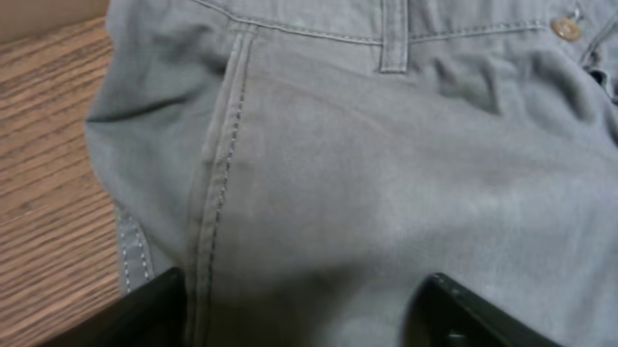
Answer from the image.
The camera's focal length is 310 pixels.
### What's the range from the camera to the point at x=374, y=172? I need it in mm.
114 mm

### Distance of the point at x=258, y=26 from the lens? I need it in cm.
14.2 cm

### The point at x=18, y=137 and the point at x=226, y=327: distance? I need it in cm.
11.4 cm

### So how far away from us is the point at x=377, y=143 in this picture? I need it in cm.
12.0 cm

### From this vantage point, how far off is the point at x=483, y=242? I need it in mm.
108 mm

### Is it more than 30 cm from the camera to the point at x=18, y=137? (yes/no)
no

